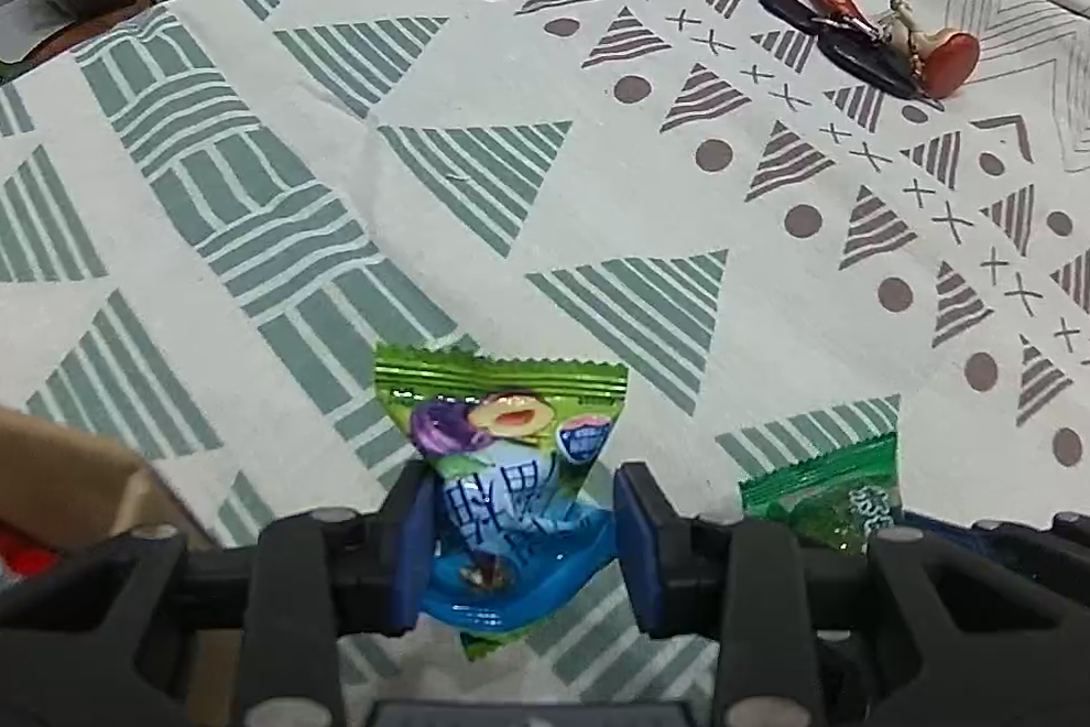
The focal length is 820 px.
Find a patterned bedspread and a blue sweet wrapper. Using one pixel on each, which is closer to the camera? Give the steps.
Patterned bedspread: pixel (499, 119), depth ≈ 32.2 cm
Blue sweet wrapper: pixel (512, 437), depth ≈ 14.4 cm
Compare the depths: 14.4 < 32.2
Answer: blue sweet wrapper
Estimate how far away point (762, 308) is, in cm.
28.0
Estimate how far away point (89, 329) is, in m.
0.24
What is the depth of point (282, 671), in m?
0.07
